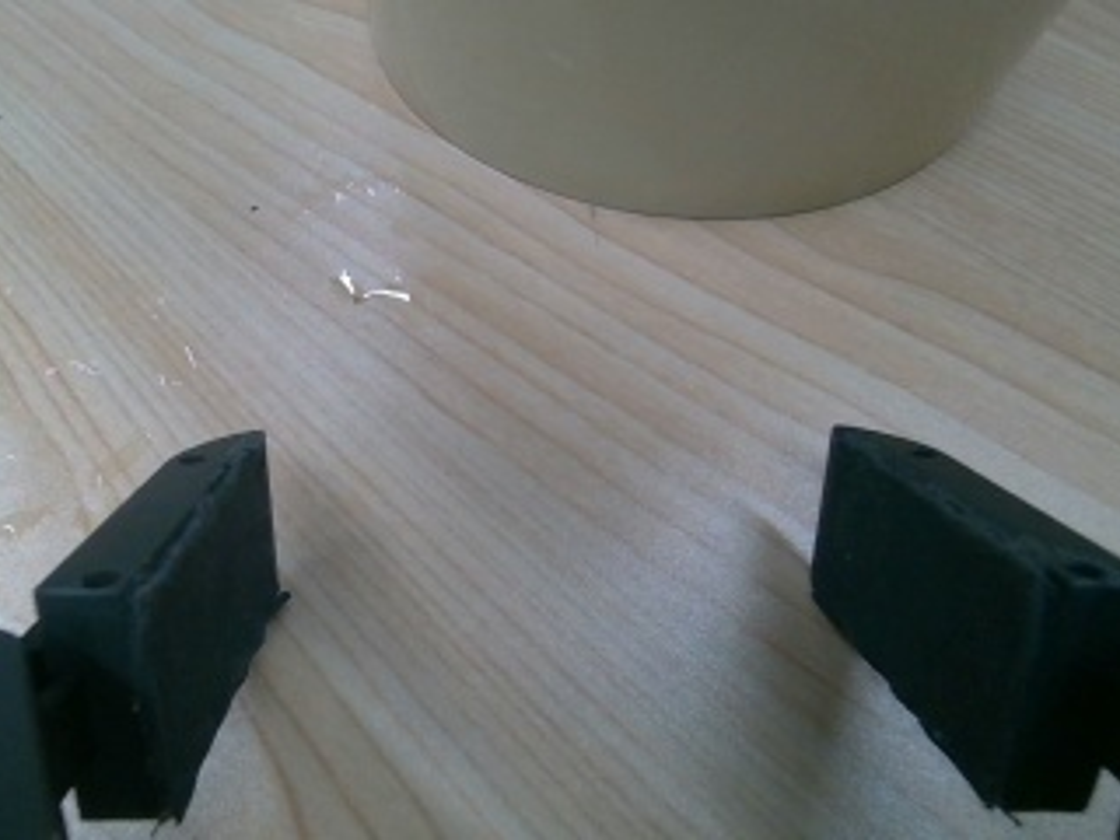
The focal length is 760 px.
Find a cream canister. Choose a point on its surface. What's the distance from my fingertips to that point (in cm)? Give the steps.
Where the fingertips would meet: at (538, 463), depth ≈ 11.2 cm
Cream canister: at (708, 85), depth ≈ 11.3 cm
Ahead = object depth − fingertip depth = 11.3 − 11.2 = 0.1 cm
Right of the fingertips ≈ 2.6 cm
Down from the fingertips ≈ -5.6 cm
Total distance = √(ahead² + right² + down²) = √(0.1² + 2.6² + (-5.6)²) = 6.2 cm
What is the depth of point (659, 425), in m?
0.116
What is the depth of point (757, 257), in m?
0.132
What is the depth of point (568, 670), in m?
0.099
